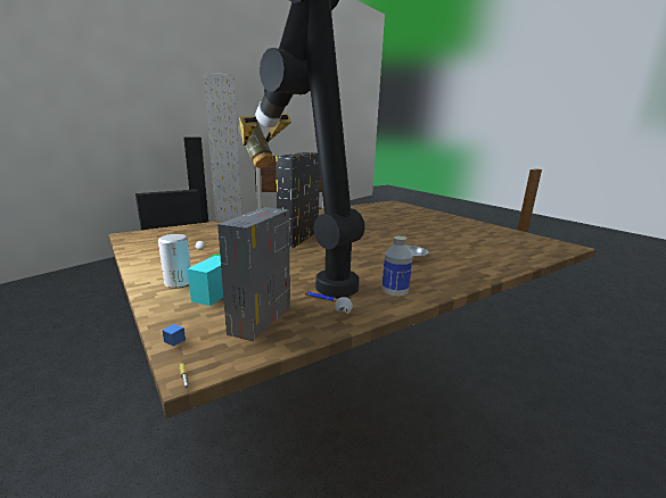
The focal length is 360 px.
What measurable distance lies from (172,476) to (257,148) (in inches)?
39.57

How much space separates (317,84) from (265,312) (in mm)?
482

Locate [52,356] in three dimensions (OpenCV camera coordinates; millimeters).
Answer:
(-1276, 490, 1579)

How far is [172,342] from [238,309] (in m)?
0.13

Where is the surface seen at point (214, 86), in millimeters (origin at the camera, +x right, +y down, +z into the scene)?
(-771, -1051, 2331)

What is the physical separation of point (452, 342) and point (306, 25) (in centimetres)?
156.2

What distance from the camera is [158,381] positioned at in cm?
54.6

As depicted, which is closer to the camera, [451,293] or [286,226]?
[286,226]

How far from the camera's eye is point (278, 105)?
0.83 metres

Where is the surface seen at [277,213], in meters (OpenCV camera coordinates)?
(-0.109, -0.069, 0.696)

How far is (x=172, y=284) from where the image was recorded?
0.86 m

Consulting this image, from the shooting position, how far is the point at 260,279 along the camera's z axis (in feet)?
2.14

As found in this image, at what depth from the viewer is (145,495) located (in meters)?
0.99

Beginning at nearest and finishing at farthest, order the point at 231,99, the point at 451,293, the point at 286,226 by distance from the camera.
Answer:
the point at 286,226 < the point at 451,293 < the point at 231,99

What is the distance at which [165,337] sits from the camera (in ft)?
2.09

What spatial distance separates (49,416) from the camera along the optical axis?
49.18 inches

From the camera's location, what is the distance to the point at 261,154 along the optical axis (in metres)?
0.96

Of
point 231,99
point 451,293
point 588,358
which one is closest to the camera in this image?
point 451,293

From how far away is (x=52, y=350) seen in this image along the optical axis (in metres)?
1.62

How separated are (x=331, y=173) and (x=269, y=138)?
0.30 meters

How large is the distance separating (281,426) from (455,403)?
681 mm

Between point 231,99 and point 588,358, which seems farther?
point 231,99
